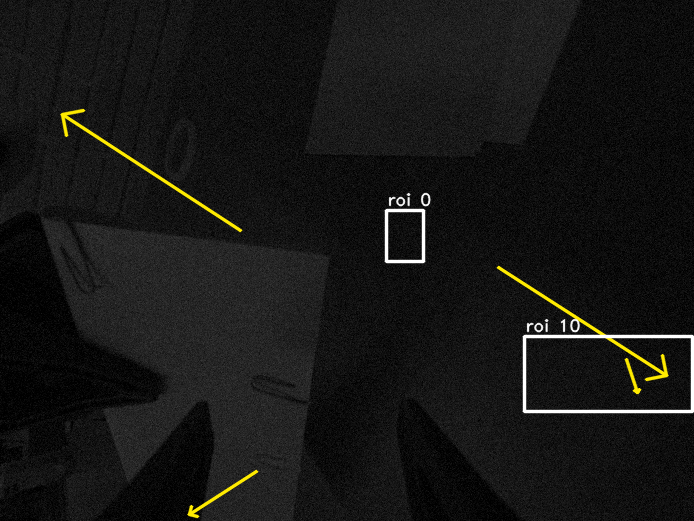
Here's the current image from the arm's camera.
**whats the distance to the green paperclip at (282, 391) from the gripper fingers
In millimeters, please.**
50 mm

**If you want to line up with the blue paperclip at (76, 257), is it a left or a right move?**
Left

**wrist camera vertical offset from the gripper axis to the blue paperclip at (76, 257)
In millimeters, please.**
Up by 29 mm

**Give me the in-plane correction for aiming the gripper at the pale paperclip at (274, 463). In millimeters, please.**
Left by 19 mm, down by 86 mm

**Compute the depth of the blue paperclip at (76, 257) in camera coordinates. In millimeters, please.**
124 mm

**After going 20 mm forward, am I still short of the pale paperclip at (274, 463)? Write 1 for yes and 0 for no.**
1

